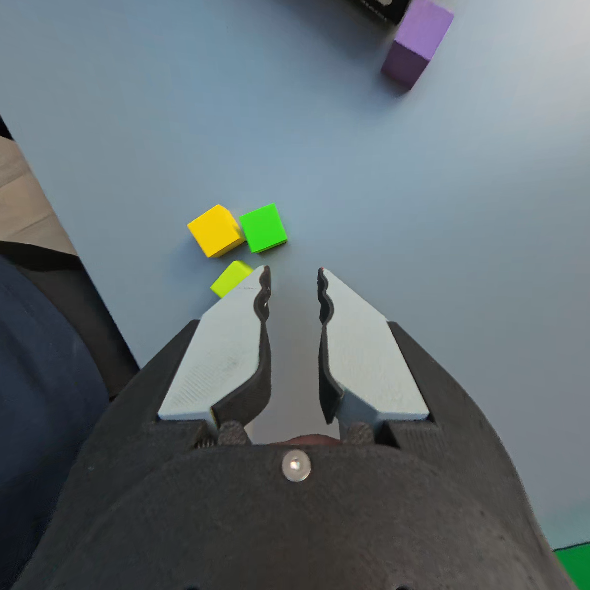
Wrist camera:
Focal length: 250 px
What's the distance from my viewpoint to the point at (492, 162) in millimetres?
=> About 174 mm
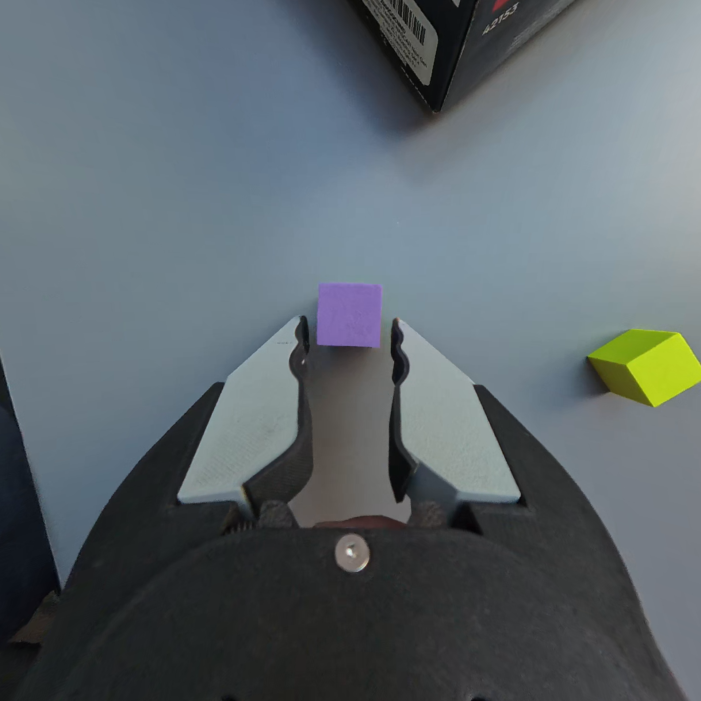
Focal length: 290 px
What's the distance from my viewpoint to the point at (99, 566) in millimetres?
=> About 51 mm
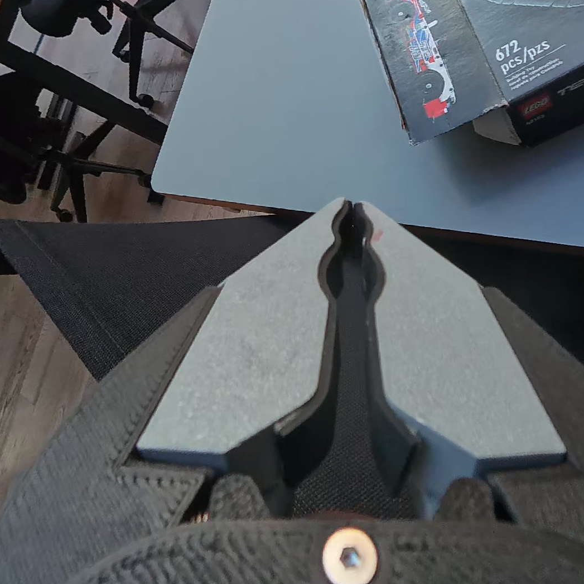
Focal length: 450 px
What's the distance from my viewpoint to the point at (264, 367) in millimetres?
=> About 81 mm
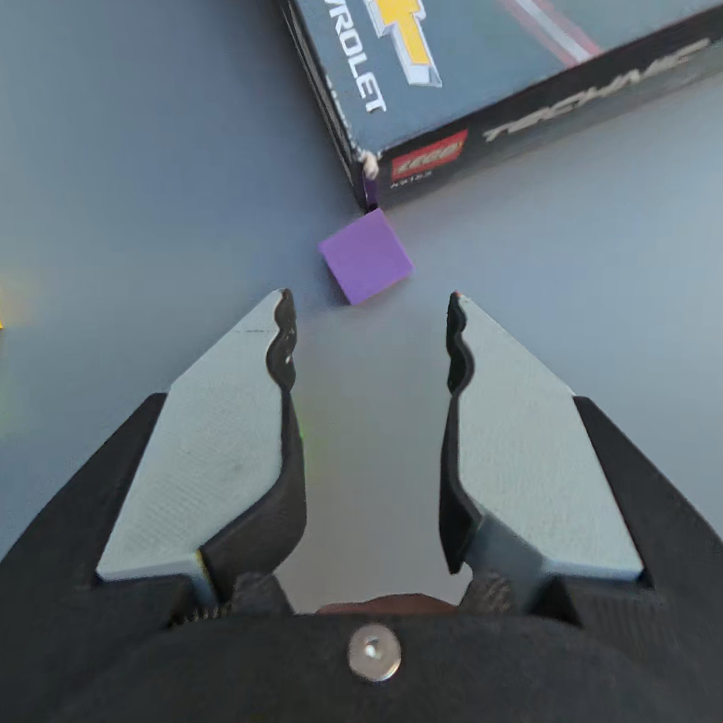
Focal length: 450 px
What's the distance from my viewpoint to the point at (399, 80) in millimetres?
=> About 102 mm
